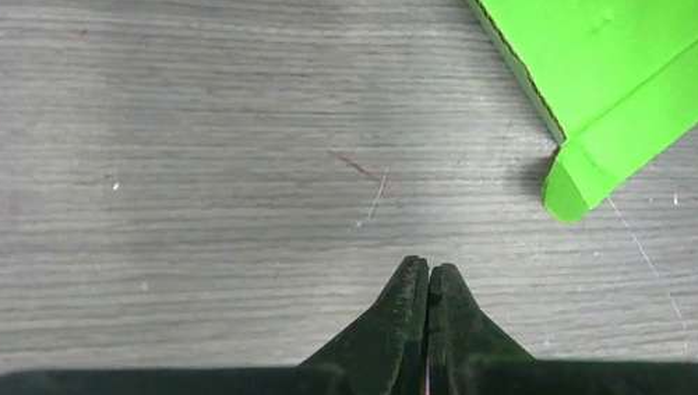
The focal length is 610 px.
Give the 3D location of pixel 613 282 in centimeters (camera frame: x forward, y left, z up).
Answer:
(19.8, -9.1, -2.9)

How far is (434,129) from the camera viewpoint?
0.178 m

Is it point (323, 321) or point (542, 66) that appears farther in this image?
point (323, 321)

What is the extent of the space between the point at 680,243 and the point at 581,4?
9.2 centimetres

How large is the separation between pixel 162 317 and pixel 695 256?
0.178 meters

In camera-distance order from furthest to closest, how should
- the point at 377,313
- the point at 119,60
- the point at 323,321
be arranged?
the point at 323,321 → the point at 119,60 → the point at 377,313

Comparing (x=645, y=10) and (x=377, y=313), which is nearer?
(x=377, y=313)

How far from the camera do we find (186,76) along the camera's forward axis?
0.553 feet

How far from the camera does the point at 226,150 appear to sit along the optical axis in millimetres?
175

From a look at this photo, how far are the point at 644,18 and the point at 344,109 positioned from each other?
0.093m

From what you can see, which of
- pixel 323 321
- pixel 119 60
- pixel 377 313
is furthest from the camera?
pixel 323 321

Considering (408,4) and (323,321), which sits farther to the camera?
(323,321)

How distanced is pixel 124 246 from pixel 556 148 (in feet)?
0.428

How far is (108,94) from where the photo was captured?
0.552 feet

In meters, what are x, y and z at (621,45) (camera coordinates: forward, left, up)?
(0.171, -0.082, 0.046)

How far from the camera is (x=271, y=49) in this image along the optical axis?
0.552ft

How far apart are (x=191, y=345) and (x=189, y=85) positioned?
0.078 m

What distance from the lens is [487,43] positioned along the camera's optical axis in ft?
0.565

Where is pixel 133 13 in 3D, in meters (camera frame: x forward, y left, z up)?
(0.163, 0.054, 0.047)

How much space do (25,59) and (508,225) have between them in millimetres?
141

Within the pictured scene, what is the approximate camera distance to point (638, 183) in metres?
0.189

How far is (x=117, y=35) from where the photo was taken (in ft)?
0.539

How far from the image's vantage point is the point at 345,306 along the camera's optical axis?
191mm
